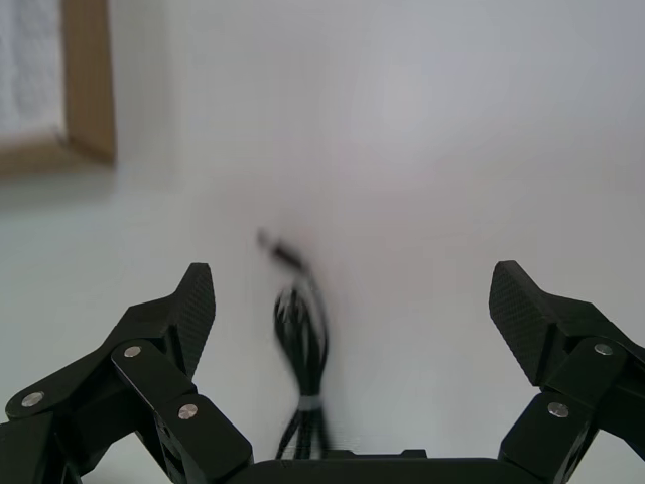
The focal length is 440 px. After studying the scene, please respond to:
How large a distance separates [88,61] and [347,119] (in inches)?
6.54

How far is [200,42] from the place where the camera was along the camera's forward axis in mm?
288

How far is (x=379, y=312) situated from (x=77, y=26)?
0.253m

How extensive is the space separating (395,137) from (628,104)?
131 millimetres

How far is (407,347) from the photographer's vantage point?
25.1cm

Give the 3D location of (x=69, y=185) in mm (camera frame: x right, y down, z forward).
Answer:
(-169, -38, 290)

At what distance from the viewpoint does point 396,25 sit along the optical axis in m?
0.271

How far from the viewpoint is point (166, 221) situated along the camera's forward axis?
0.913 feet

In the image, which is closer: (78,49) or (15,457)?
(15,457)

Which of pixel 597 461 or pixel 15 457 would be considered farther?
pixel 597 461

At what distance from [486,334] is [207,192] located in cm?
18.7

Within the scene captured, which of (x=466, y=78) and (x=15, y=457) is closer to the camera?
(x=15, y=457)

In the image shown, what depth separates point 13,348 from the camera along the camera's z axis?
0.284 m

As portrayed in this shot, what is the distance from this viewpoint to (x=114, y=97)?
11.55 inches

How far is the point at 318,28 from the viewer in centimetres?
27.8

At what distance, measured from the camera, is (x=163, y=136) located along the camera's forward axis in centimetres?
28.5

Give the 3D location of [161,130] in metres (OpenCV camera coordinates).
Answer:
(-0.105, -0.073, 0.285)

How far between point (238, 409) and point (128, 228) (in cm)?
13.4

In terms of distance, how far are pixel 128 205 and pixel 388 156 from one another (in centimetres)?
16.8

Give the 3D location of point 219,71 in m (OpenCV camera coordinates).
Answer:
(-0.067, -0.111, 0.284)

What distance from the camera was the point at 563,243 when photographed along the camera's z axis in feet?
0.799
